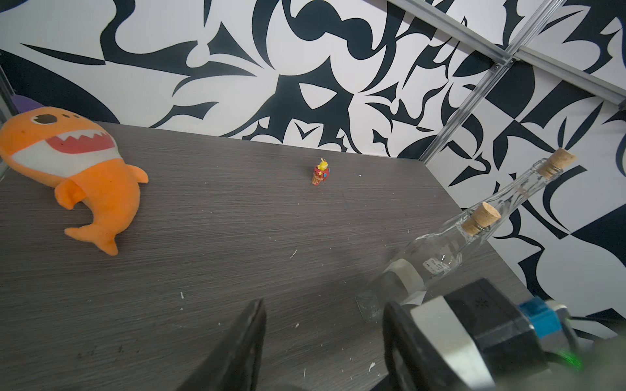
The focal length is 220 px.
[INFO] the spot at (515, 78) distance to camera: 71cm
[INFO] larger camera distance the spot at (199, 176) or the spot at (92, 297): the spot at (199, 176)
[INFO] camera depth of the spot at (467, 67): 73cm
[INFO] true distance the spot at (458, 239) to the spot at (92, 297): 47cm
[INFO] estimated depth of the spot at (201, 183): 46cm
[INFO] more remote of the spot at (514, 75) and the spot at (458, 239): the spot at (514, 75)
